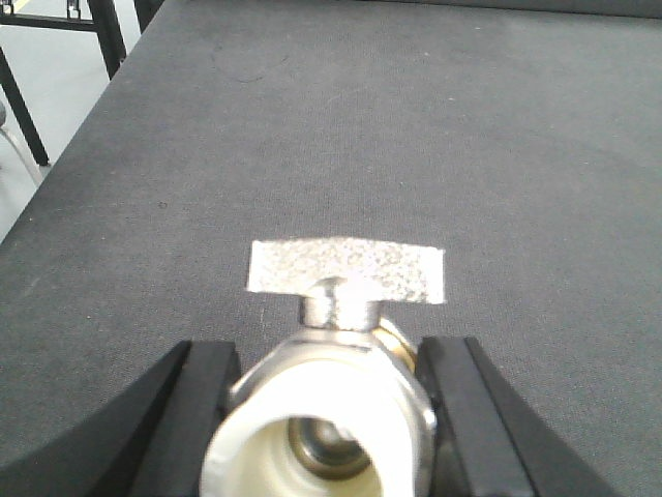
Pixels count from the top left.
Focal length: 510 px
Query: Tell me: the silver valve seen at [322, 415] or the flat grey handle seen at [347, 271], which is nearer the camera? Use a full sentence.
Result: Of the silver valve seen at [322, 415] and the flat grey handle seen at [347, 271], the camera is closer to the silver valve.
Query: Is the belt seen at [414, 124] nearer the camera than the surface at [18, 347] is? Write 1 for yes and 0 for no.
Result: 0
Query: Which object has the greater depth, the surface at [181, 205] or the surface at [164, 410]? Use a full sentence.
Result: Looking at the surface at [181, 205] and the surface at [164, 410], the one further back is the surface at [181, 205].
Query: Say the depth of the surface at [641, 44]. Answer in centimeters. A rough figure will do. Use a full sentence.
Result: In this image, the depth of the surface at [641, 44] is roughly 77 cm.
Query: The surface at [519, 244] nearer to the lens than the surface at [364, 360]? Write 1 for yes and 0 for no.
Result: 0
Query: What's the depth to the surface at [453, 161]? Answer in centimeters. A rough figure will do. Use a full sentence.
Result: The surface at [453, 161] lies at roughly 56 cm from the camera.
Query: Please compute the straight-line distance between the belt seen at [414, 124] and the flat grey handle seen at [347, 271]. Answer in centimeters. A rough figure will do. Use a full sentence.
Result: The belt seen at [414, 124] and the flat grey handle seen at [347, 271] are 52 cm apart.
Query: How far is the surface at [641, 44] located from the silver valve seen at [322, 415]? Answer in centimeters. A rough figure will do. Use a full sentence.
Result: Measured point to point, the surface at [641, 44] and the silver valve seen at [322, 415] are 89 cm apart.
